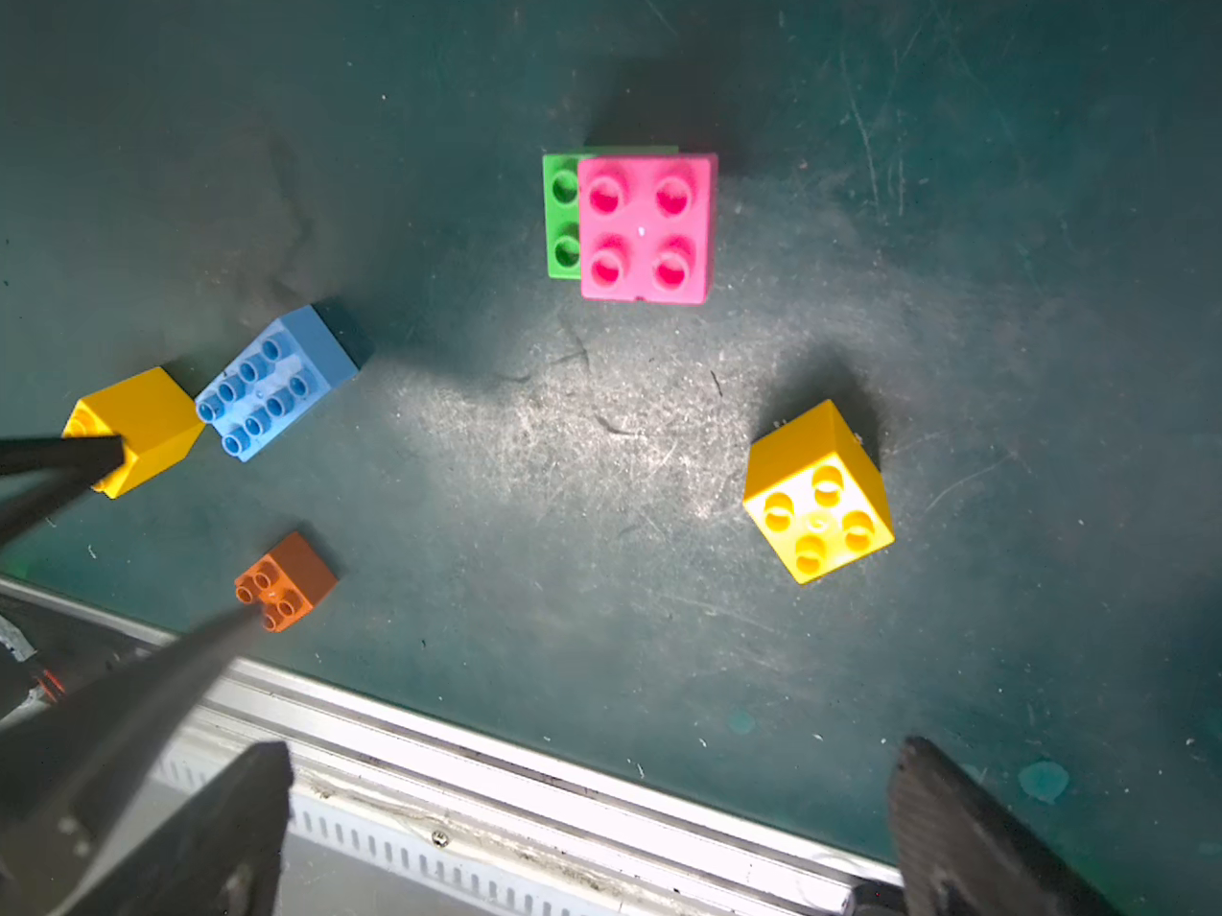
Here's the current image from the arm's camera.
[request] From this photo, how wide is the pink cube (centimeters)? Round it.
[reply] 3 centimeters
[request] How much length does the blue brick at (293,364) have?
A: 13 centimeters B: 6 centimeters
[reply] B
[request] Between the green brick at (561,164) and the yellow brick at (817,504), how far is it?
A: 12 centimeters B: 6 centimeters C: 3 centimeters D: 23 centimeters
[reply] A
